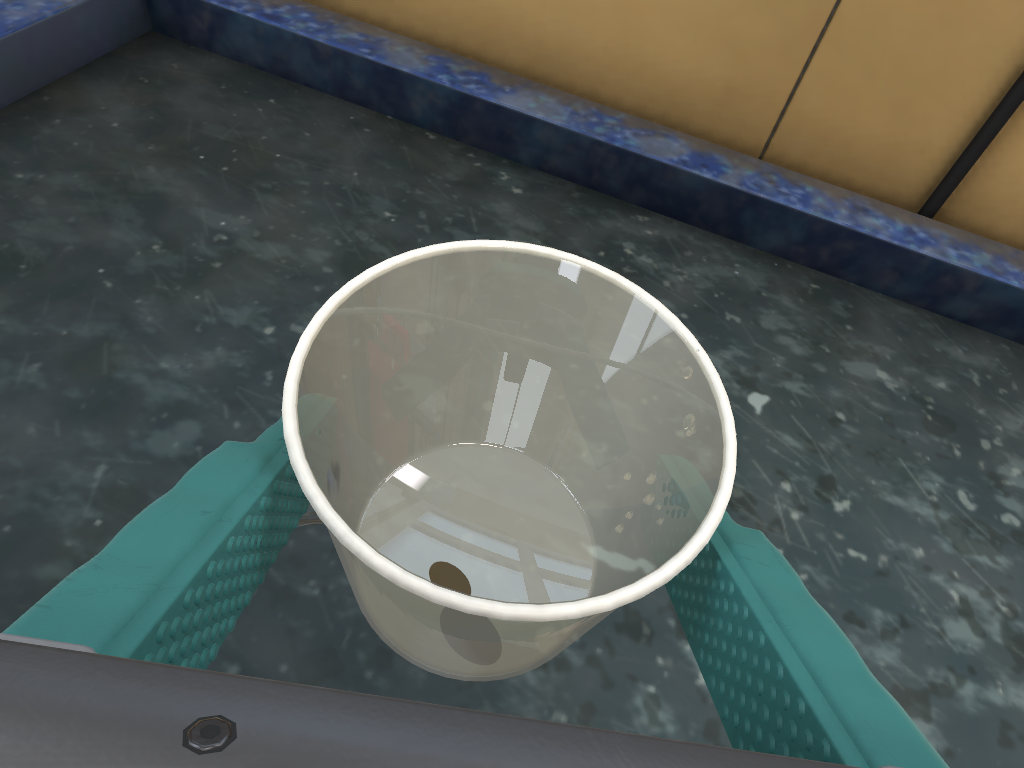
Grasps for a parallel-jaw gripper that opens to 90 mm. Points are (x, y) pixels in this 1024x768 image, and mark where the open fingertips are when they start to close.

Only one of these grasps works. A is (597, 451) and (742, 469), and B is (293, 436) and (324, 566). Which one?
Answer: A

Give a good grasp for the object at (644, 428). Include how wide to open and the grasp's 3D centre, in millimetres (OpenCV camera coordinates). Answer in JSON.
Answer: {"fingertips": [[580, 449], [752, 467]], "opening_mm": 50, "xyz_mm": [43, 21, 193]}

